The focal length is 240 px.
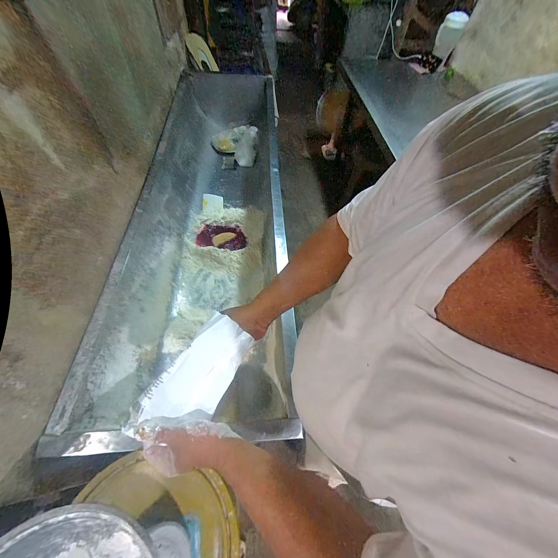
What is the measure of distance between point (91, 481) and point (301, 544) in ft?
2.11

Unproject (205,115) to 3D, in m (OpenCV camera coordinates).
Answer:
(-0.423, -0.936, 1.350)

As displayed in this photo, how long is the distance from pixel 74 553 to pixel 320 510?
1.407 feet

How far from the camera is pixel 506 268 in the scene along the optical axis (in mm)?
147

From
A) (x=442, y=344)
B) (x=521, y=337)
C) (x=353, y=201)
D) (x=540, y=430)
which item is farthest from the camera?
(x=353, y=201)

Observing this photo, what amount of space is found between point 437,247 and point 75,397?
0.73m

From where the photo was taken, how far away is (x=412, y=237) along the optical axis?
0.20 meters

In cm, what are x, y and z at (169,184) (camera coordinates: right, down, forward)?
(-49.7, -42.6, 106.7)

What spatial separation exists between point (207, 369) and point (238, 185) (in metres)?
1.26

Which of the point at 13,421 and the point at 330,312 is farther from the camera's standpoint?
the point at 13,421

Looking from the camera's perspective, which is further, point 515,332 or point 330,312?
point 330,312

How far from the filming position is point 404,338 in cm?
19.8

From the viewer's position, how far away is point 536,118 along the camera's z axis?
0.16 meters

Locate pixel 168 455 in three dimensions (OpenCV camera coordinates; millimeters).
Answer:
(-157, 251, 333)

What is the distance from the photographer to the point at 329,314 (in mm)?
340

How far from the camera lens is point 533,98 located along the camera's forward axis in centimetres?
16.8

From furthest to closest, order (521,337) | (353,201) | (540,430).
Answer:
(353,201), (521,337), (540,430)

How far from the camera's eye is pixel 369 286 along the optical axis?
0.810 ft

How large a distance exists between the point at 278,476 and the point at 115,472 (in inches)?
23.01

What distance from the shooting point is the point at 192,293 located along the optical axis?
0.96 metres

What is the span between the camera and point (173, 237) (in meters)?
0.99

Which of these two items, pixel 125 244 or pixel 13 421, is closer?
pixel 13 421

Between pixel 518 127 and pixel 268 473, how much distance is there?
43.4 centimetres
